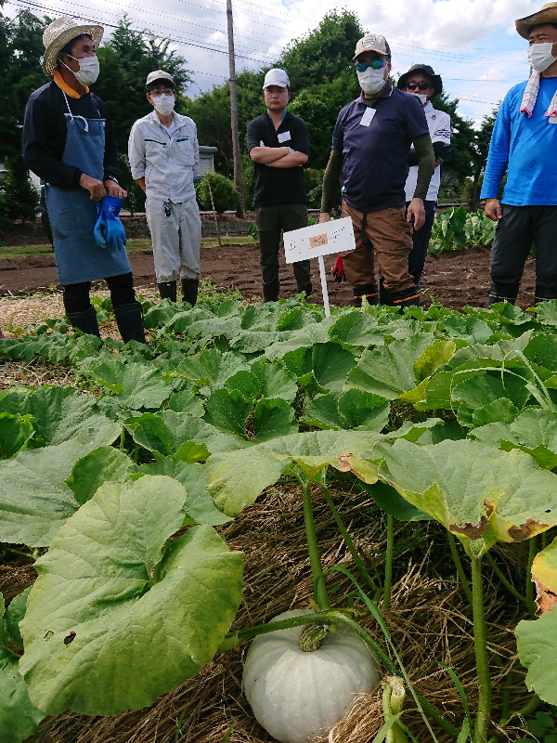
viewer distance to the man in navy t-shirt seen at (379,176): 464 cm
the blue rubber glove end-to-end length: 31 cm
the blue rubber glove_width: 15 cm
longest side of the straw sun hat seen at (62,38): 31 cm
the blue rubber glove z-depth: 426 cm
